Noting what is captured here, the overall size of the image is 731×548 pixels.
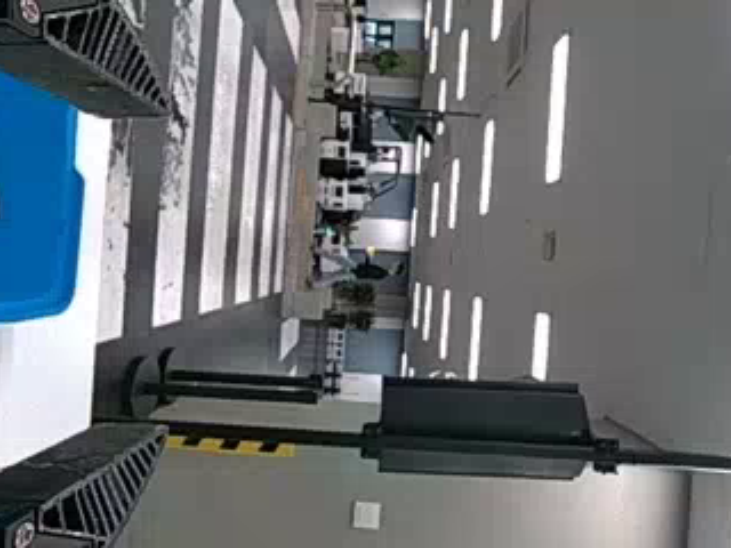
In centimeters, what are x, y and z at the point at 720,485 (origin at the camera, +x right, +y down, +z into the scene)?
(155.1, 92.6, 218.8)

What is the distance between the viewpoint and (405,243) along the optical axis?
37.562 ft

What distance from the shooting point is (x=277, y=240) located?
19.162 feet

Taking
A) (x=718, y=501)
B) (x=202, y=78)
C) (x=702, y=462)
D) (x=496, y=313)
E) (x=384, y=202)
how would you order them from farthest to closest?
(x=384, y=202) → (x=496, y=313) → (x=202, y=78) → (x=718, y=501) → (x=702, y=462)

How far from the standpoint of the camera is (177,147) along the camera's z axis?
265.9 cm

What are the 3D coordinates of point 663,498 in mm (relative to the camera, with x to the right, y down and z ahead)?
(1410, 1068, 2365)

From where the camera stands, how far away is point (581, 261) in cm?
367.9

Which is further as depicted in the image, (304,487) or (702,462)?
(304,487)

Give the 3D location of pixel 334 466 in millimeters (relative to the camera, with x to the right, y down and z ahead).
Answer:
(-146, 903, 2309)

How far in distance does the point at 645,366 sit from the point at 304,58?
5.587 m

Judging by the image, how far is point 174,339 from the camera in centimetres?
280.1

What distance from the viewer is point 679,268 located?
8.414 feet

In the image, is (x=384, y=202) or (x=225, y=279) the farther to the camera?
(x=384, y=202)

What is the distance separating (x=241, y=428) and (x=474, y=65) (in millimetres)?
7348

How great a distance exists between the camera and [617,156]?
3.241 meters

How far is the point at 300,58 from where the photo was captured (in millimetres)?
6496

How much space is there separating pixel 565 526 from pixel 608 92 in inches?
108.38

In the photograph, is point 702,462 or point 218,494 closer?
point 702,462

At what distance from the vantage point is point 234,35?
3589 mm

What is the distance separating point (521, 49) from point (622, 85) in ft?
7.916

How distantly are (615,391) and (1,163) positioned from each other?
3.397m

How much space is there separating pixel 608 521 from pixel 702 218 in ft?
4.982

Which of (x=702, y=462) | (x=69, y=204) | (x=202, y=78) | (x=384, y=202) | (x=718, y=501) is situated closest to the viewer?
(x=69, y=204)
